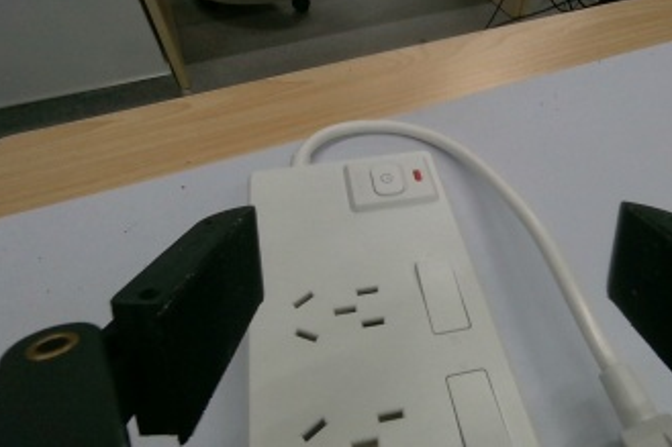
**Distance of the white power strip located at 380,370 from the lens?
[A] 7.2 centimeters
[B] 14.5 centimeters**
B

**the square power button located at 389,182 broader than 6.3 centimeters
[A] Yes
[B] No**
B

